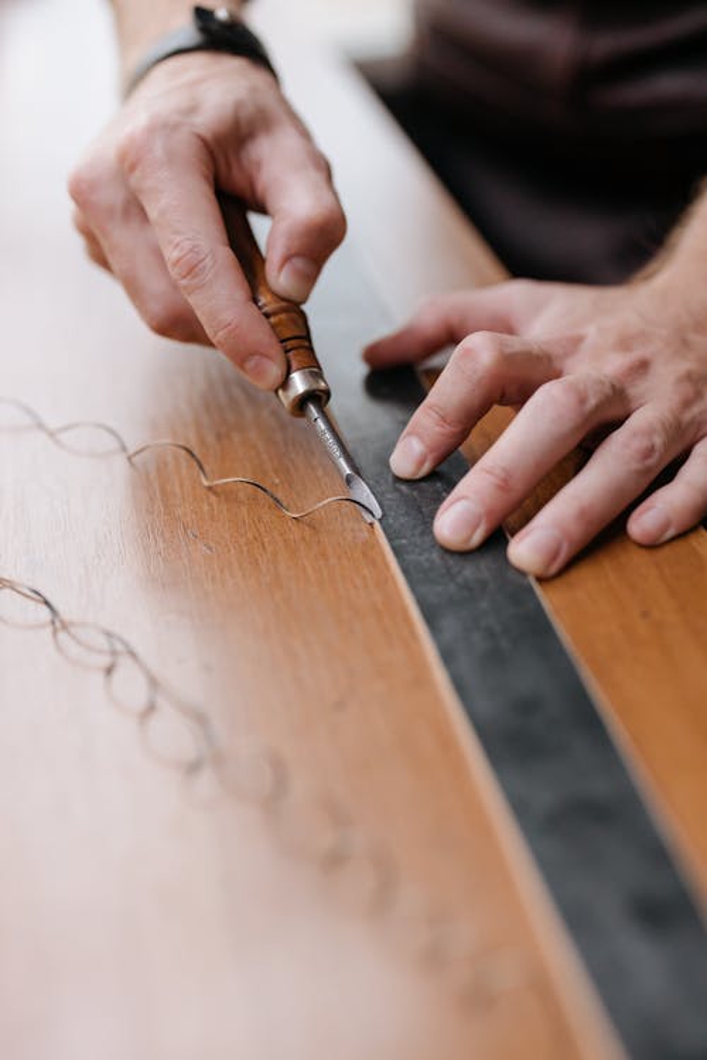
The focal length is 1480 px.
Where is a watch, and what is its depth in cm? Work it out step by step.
Location: (205, 40)
Opposite edges: (143, 55), (253, 33)
Span in pixels = sqrt((253 - 143)**2 + (55 - 33)**2) = 112 px
Actual span ~ 4.6 cm
Distance = focal length * actual span / span in pixels = 1480 * 4.6 / 112 = 60.8 cm
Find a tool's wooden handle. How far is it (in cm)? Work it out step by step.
Location: (265, 296)
Opposite edges: (221, 195), (308, 368)
Span in pixels = sqrt((308 - 221)**2 + (368 - 195)**2) = 194 px
Actual span ~ 6.9 cm
Distance = focal length * actual span / span in pixels = 1480 * 6.9 / 194 = 52.6 cm
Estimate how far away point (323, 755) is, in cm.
42.5
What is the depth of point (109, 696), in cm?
44.2
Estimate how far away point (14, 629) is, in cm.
46.5
